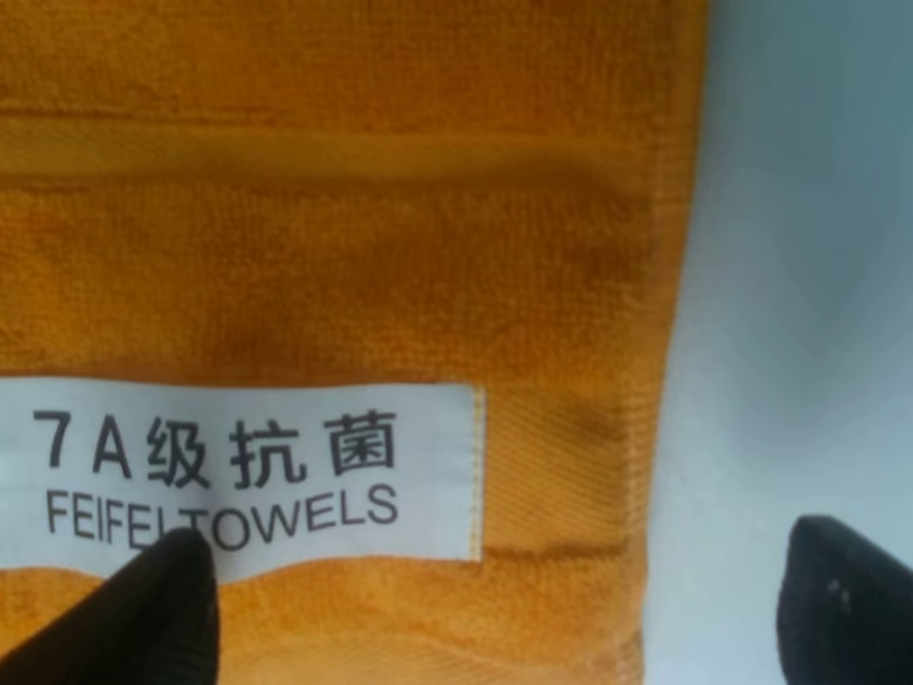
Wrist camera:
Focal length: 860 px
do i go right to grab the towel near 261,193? no
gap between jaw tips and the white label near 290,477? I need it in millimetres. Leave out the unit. 31
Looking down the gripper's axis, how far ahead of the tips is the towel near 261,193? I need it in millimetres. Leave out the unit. 24
